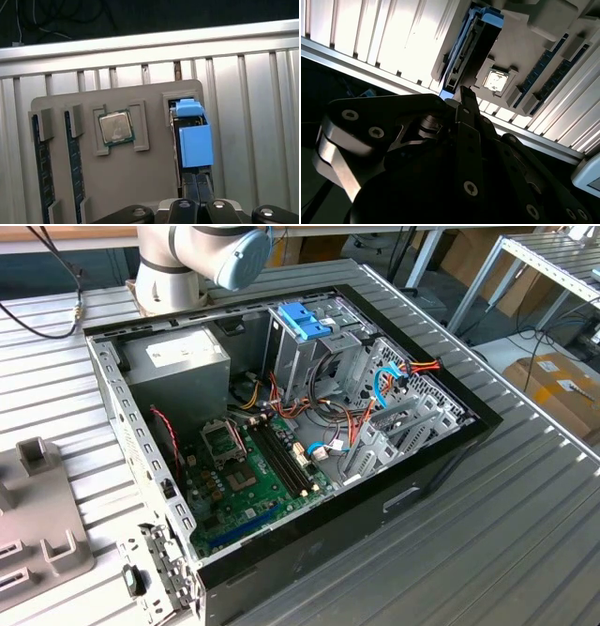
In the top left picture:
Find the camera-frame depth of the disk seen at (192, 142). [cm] approx. 17.9 centimeters
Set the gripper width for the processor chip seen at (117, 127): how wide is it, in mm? approx. 35 millimeters
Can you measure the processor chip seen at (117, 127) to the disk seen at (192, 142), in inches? approx. 6.3 inches
